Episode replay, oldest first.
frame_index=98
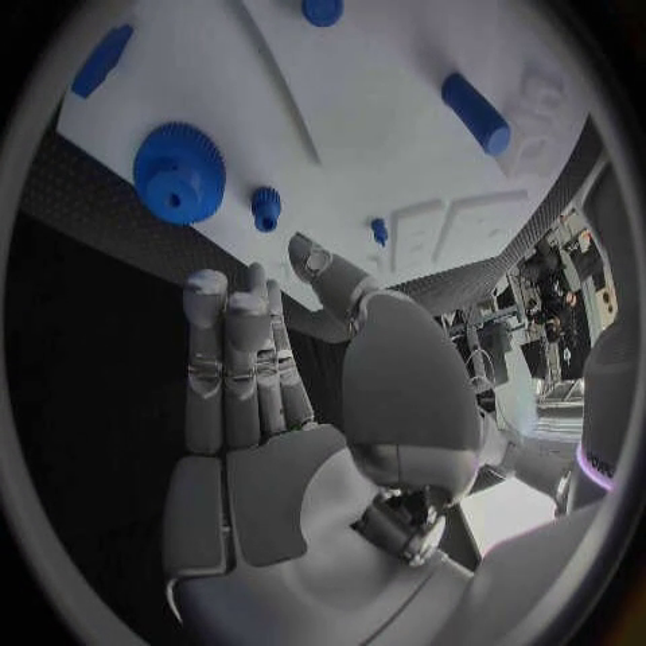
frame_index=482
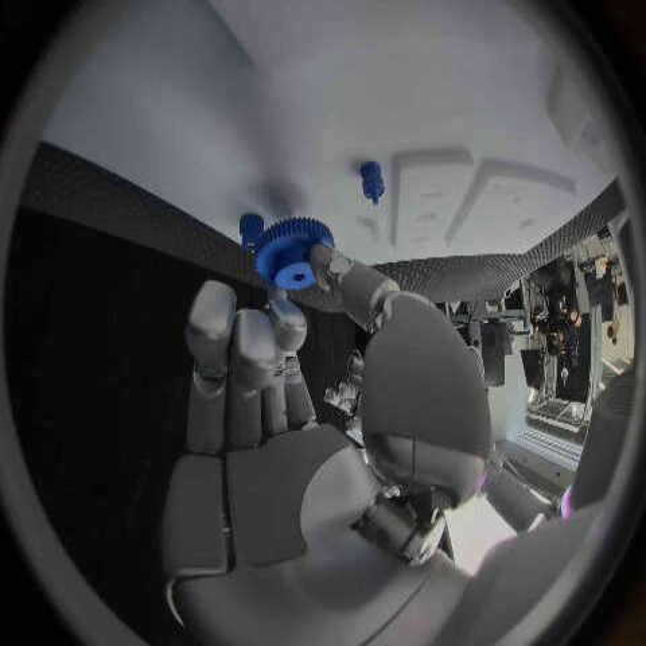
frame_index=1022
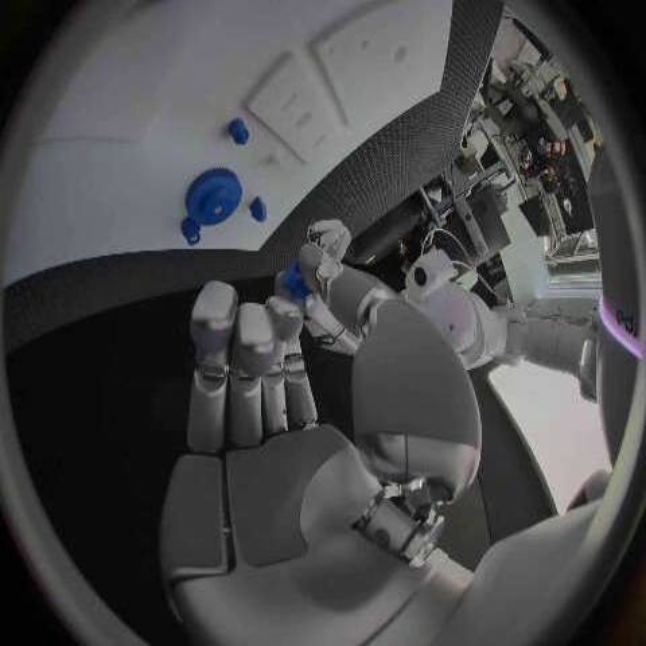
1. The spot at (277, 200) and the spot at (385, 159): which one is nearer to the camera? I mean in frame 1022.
the spot at (277, 200)
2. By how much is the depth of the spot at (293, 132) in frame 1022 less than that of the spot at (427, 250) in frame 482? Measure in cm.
6.0 cm
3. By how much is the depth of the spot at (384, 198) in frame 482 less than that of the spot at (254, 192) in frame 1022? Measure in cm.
7.5 cm
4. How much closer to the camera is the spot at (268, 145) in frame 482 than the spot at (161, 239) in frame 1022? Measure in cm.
7.3 cm
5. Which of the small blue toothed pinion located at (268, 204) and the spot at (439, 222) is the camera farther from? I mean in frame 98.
the spot at (439, 222)
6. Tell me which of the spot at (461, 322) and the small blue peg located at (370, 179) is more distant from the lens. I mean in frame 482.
the spot at (461, 322)
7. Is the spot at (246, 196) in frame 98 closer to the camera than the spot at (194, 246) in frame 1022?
yes
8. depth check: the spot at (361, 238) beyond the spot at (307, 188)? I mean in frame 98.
yes
